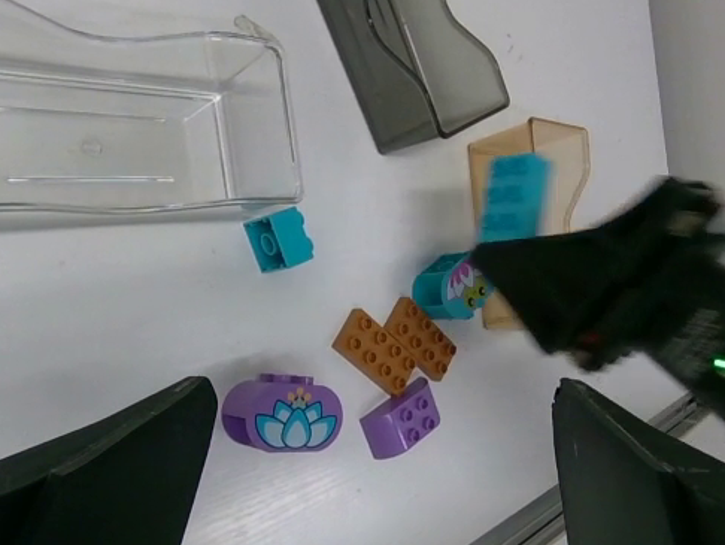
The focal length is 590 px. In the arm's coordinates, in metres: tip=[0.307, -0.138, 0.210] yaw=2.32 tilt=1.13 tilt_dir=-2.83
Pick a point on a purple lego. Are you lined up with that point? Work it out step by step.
Purple lego: at (403, 420)
Going straight down, the gripper lands at: (124, 382)
Error right in the image ~ 0.175 m
Error up in the image ~ -0.025 m
Image right, in the arm's axes = (cos(yaw), sin(yaw)) = (cos(2.32), sin(2.32)) = (-0.681, 0.732)
Image up, in the arm's axes = (-sin(yaw), cos(yaw)) = (-0.732, -0.681)
Move = error right * image right + error up * image up = 0.175 * (-0.681, 0.732) + (-0.025) * (-0.732, -0.681) = (-0.101, 0.145) m
New position = tip + move = (0.307, -0.138) + (-0.101, 0.145) = (0.206, 0.007) m
Distance to move = sqrt((-0.101)**2 + 0.145**2) = 0.177 m
Lined up (within 0.02 m)? 0.177 >= 0.02, so no
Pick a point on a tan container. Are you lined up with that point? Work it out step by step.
Tan container: at (563, 144)
Going straight down, the gripper lands at: (124, 382)
Error right in the image ~ 0.325 m
Error up in the image ~ 0.198 m
Image right, in the arm's axes = (cos(yaw), sin(yaw)) = (cos(2.32), sin(2.32)) = (-0.681, 0.732)
Image up, in the arm's axes = (-sin(yaw), cos(yaw)) = (-0.732, -0.681)
Move = error right * image right + error up * image up = 0.325 * (-0.681, 0.732) + 0.198 * (-0.732, -0.681) = (-0.366, 0.103) m
New position = tip + move = (0.307, -0.138) + (-0.366, 0.103) = (-0.059, -0.035) m
Distance to move = sqrt((-0.366)**2 + 0.103**2) = 0.380 m
Lined up (within 0.02 m)? 0.380 >= 0.02, so no
